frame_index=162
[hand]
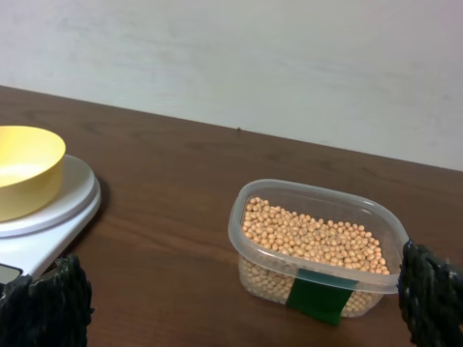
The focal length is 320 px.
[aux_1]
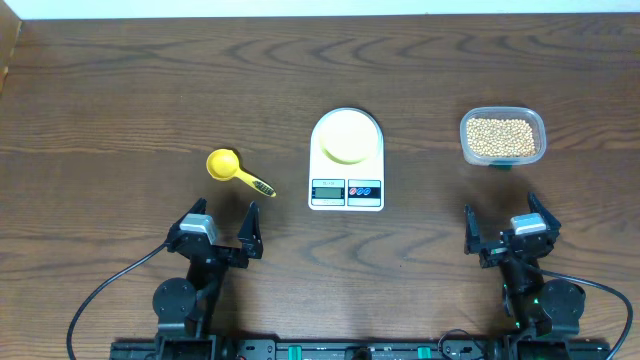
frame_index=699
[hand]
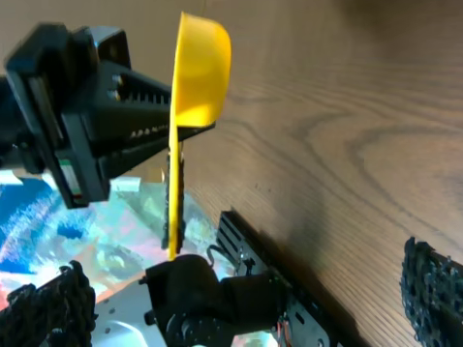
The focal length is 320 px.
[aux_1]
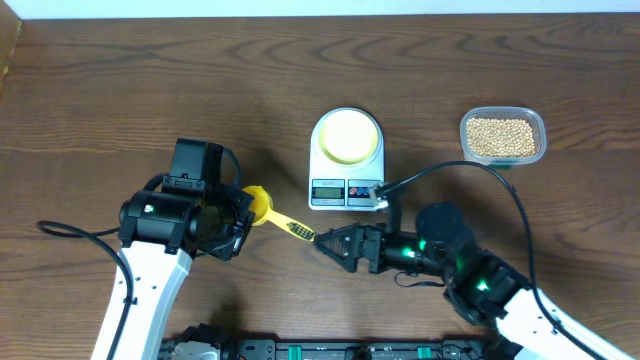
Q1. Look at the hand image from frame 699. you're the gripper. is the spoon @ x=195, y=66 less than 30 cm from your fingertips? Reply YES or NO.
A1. YES

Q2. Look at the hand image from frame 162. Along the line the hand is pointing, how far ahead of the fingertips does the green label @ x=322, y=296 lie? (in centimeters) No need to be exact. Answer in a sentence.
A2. Along the tool axis, the green label @ x=322, y=296 sits beyond the tool tip by 12 cm.

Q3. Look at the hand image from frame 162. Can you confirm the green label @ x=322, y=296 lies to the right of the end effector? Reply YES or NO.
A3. YES

